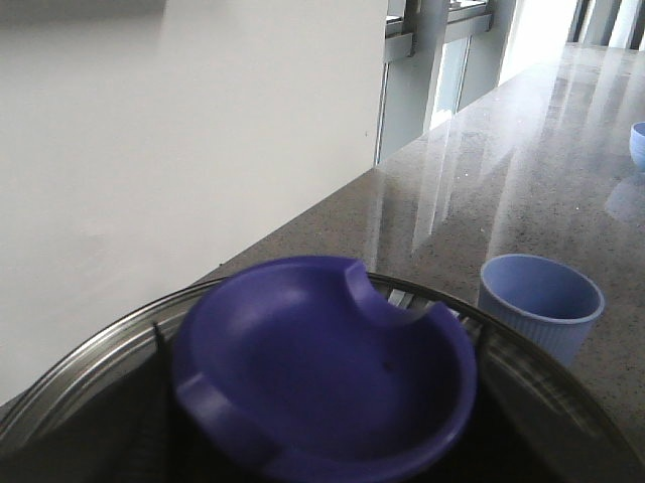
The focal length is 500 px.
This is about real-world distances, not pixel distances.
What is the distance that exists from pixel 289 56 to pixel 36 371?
37.4 cm

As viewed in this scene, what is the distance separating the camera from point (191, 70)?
16.51 inches

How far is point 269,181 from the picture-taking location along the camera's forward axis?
563 mm

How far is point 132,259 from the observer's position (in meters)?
0.422

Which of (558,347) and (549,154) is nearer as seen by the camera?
(558,347)

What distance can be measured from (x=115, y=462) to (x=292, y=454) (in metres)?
0.030

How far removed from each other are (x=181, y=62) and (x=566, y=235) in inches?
20.04

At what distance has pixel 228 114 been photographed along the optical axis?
1.548 ft

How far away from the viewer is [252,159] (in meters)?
0.523

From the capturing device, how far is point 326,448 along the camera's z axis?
0.329ft

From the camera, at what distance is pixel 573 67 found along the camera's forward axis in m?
1.637

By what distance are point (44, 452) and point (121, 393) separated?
2.0cm

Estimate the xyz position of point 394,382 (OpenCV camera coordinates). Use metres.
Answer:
(0.016, 0.036, 0.112)

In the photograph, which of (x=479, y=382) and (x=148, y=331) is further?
(x=148, y=331)

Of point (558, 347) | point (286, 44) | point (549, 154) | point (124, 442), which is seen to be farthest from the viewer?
point (549, 154)

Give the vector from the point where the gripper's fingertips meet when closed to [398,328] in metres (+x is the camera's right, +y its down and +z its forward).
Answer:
(0.019, -0.007, 0.004)

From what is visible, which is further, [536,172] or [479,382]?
[536,172]

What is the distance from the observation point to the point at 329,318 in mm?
126

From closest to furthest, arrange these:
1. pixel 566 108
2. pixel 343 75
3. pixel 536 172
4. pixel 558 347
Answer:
pixel 558 347 < pixel 343 75 < pixel 536 172 < pixel 566 108

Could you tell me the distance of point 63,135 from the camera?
1.115ft

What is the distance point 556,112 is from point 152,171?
1.023m

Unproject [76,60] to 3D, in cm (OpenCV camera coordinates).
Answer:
(-16.3, -10.6, 33.2)

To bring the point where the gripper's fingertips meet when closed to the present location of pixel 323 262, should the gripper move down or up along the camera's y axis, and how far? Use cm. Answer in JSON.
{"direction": "up", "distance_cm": 2.2}

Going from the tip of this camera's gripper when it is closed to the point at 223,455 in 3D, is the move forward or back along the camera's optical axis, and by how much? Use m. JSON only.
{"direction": "back", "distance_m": 0.024}

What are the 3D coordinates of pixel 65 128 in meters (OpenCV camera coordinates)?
(-0.174, -0.063, 0.339)

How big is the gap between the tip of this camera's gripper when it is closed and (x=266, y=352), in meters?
0.013

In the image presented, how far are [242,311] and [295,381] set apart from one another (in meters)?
0.022
